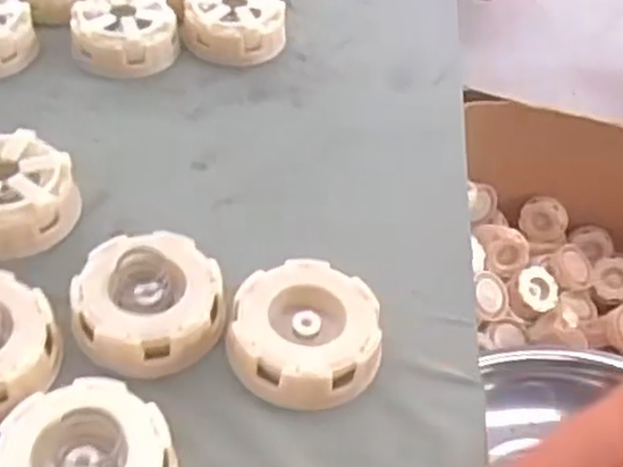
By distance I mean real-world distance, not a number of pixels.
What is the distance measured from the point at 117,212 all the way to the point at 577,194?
0.813 m

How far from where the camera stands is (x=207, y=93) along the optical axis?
17.19 inches

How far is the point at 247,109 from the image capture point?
0.432 meters

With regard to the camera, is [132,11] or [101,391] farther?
[132,11]

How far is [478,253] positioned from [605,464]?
0.830 meters

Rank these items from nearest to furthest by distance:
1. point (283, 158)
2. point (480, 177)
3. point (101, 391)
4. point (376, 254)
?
point (101, 391), point (376, 254), point (283, 158), point (480, 177)

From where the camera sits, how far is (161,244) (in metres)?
0.332

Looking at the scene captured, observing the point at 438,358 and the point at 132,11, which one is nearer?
the point at 438,358

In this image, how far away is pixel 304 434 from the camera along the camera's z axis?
11.66 inches

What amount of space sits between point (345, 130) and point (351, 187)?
47 millimetres

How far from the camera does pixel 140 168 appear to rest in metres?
0.390

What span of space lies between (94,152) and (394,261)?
163 millimetres

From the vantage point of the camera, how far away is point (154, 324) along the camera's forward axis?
301 mm

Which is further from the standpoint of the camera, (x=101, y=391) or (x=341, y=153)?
(x=341, y=153)

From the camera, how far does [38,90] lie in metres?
0.423

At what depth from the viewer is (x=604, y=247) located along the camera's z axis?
3.524 feet

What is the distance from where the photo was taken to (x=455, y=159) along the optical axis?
0.423 m

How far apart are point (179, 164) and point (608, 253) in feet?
2.756

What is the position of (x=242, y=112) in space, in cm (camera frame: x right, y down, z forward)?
(-3.8, -6.7, 42.9)

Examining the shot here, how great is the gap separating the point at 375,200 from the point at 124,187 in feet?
0.415

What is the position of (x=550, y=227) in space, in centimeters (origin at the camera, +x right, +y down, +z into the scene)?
(32.2, -0.8, 105.2)

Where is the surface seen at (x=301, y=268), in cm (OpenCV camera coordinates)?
(-0.4, 1.5, 33.2)

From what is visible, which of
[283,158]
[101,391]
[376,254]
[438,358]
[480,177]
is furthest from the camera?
[480,177]
